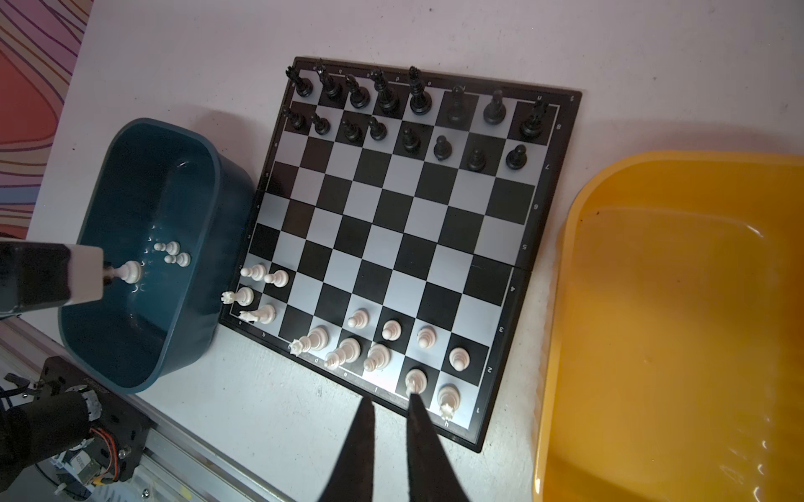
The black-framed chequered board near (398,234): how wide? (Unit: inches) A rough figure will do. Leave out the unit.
11
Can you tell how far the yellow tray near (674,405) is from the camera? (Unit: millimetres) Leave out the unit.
203
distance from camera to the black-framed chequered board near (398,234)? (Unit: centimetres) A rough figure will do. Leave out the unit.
26
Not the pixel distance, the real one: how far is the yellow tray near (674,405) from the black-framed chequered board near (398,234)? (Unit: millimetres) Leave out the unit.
236
